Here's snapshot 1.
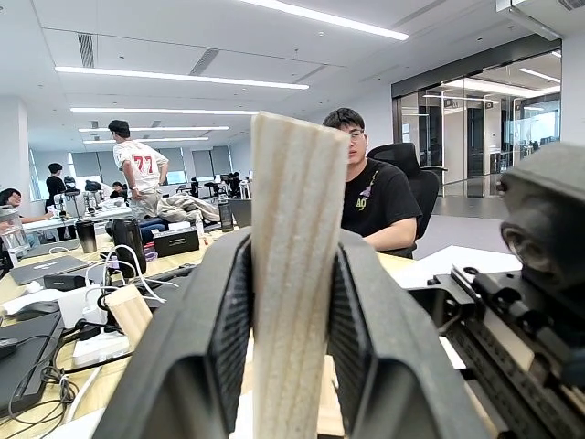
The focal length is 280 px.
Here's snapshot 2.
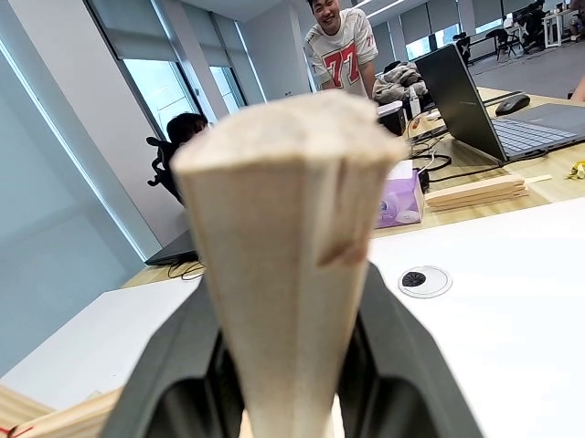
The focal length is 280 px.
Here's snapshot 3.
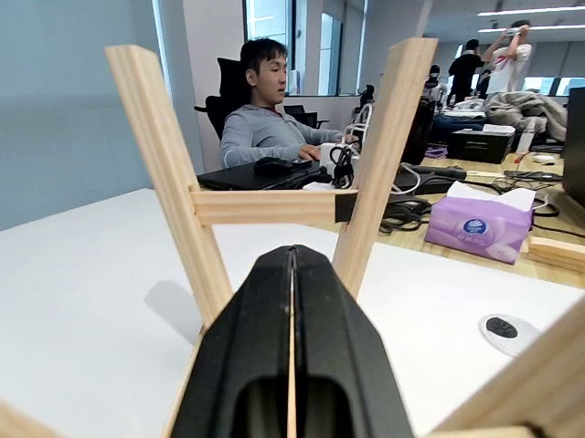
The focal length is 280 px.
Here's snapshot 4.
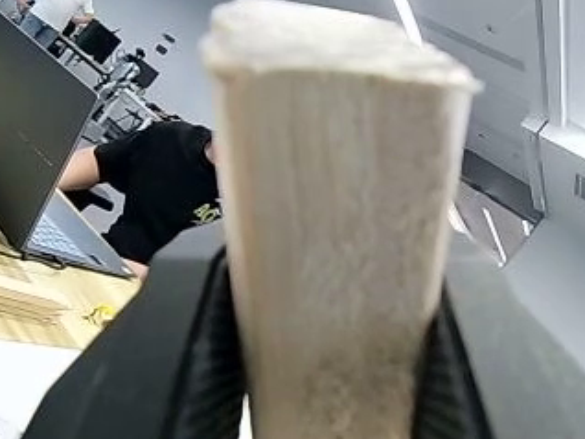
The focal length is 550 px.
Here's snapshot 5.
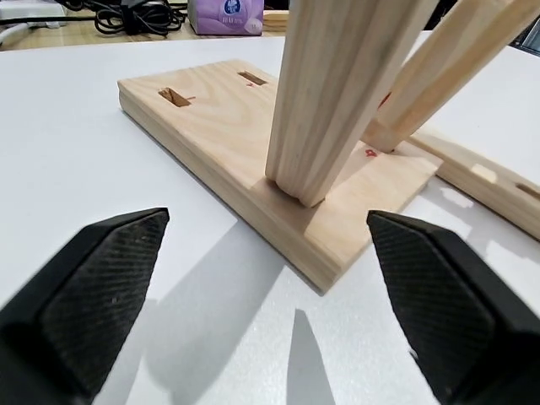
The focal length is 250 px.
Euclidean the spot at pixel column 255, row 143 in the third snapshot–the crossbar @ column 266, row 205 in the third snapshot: 1.047 meters
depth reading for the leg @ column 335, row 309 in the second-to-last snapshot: 0.068 meters
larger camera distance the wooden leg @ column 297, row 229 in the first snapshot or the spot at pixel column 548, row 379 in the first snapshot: The spot at pixel column 548, row 379 in the first snapshot
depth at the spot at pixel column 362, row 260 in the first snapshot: 0.071 meters
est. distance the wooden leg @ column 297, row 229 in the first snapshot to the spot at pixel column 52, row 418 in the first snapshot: 0.552 meters
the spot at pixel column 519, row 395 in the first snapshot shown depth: 0.107 meters
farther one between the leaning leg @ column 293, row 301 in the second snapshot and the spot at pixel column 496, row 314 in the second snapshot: The spot at pixel column 496, row 314 in the second snapshot
